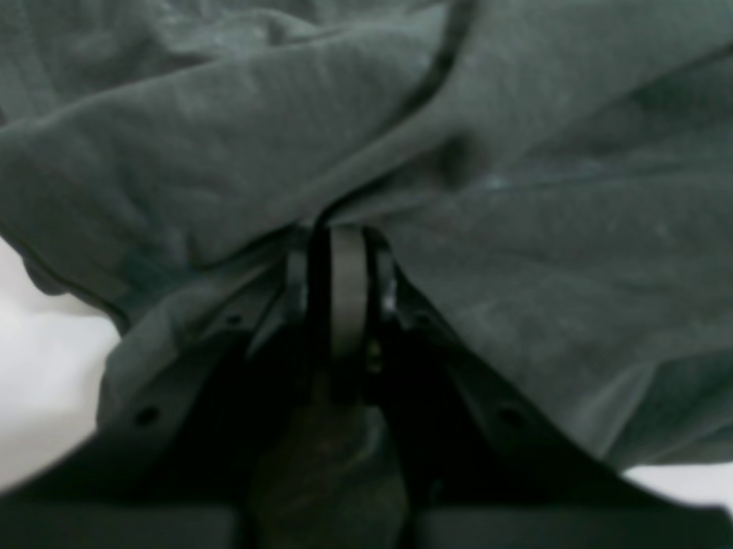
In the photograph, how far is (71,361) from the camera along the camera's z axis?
11.2cm

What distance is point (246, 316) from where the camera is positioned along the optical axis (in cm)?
8.5

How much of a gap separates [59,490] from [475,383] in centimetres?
6.0

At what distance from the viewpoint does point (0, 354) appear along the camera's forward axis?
0.115m

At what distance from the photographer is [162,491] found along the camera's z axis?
0.053 m

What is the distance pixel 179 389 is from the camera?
0.064 meters

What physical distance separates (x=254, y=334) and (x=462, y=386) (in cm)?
4.0

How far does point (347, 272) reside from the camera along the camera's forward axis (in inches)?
3.62

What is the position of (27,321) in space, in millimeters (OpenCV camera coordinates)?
(-99, 14, 113)

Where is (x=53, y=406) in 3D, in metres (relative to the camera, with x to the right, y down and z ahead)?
(-0.091, 0.038, 0.113)

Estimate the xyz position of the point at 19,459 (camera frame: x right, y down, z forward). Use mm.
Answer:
(-104, 55, 115)

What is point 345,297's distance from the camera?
91 mm

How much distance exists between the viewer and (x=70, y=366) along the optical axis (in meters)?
0.112

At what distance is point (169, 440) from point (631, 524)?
0.054 m

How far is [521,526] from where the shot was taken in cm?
4.1

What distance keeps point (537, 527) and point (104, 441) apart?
0.054 metres
